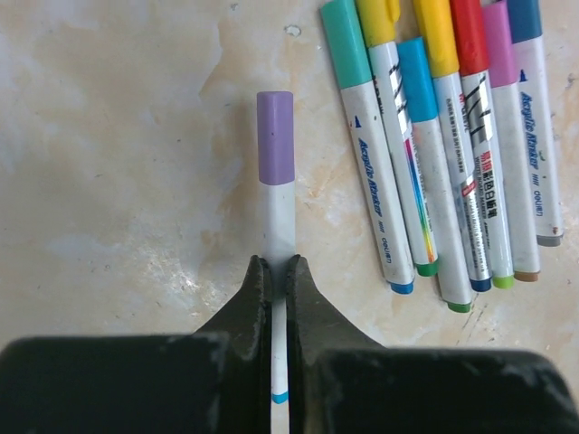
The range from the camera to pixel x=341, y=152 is sixteen centimetres.
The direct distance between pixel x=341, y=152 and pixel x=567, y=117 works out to ten centimetres.
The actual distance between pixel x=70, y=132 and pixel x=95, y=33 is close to four centimetres.
